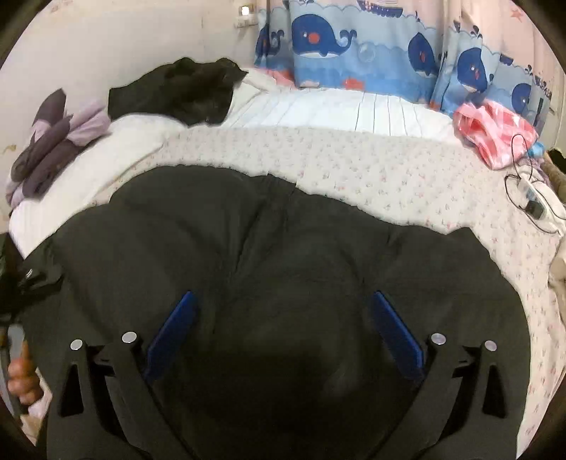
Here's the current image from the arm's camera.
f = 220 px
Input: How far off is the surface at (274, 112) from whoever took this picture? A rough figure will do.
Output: 0.68m
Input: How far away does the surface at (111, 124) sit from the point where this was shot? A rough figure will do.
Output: 0.41m
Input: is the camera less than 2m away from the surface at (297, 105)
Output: yes
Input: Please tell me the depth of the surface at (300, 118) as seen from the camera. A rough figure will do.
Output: 0.64m
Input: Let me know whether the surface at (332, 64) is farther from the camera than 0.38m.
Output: yes
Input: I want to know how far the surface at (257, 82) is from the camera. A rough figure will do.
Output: 0.78m
